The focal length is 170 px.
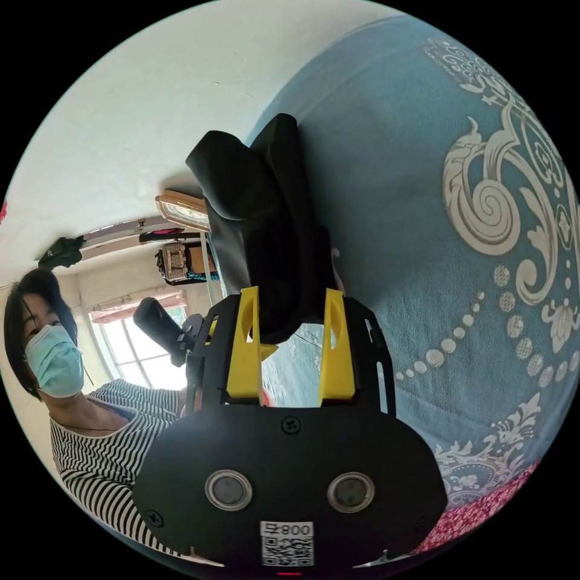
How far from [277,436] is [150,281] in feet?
12.127

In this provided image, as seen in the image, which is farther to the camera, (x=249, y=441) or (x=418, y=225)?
(x=418, y=225)

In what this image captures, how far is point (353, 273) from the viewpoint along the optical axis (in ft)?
0.725

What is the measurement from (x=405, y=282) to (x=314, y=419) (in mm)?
171

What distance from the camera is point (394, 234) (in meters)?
0.157

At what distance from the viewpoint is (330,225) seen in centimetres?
23.5

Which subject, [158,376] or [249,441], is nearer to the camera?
[249,441]

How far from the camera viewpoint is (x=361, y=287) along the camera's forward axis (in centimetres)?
21.5

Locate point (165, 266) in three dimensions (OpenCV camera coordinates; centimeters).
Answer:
(-184.7, -42.1, 203.6)

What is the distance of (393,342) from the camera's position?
0.605 feet

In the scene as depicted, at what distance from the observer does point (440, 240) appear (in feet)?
0.384

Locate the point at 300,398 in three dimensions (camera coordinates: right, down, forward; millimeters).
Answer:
(23, 317, 465)

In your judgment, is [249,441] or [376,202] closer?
[249,441]

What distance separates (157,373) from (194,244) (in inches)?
122.13

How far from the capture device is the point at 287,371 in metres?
0.501

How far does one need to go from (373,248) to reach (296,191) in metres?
0.132

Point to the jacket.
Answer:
(266, 223)

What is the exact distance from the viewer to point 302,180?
223 millimetres
